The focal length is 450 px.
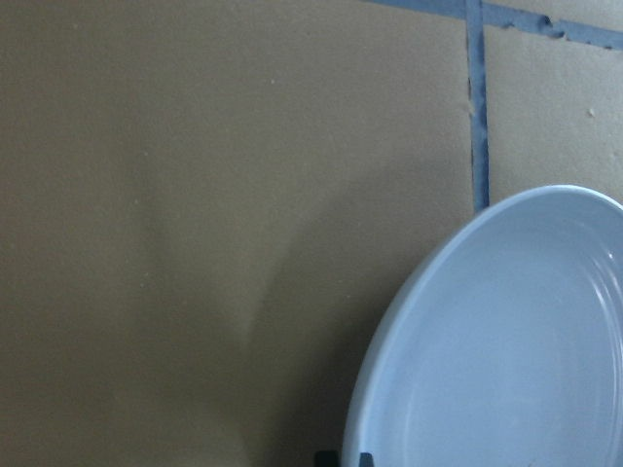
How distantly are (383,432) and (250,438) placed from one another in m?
0.049

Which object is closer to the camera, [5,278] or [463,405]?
[5,278]

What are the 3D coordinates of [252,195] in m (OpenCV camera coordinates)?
(-0.021, -0.014, 0.158)

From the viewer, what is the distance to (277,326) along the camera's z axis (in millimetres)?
162

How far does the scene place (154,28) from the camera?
143 mm

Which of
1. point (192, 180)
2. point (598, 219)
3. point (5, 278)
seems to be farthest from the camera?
point (598, 219)

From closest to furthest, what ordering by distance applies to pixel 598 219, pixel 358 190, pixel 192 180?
pixel 192 180 → pixel 358 190 → pixel 598 219

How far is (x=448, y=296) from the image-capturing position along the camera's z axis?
0.181 m

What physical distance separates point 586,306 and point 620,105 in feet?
0.375

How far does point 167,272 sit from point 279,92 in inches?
2.90

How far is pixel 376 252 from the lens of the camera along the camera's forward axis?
179 mm

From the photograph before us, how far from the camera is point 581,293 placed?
21.6 centimetres

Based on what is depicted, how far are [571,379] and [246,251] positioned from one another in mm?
175

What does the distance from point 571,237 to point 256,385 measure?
151 mm

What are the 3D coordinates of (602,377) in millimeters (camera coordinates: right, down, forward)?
(146, 71, 227)

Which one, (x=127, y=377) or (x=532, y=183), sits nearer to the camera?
(x=127, y=377)

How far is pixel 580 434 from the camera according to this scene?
22.2 cm

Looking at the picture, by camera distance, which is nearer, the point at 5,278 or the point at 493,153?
the point at 5,278

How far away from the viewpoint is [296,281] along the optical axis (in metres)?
0.165

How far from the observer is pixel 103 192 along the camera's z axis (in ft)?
0.452

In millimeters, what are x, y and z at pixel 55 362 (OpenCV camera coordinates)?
(-75, 37, 133)

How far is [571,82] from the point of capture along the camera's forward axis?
228mm

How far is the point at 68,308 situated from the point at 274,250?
0.220 feet
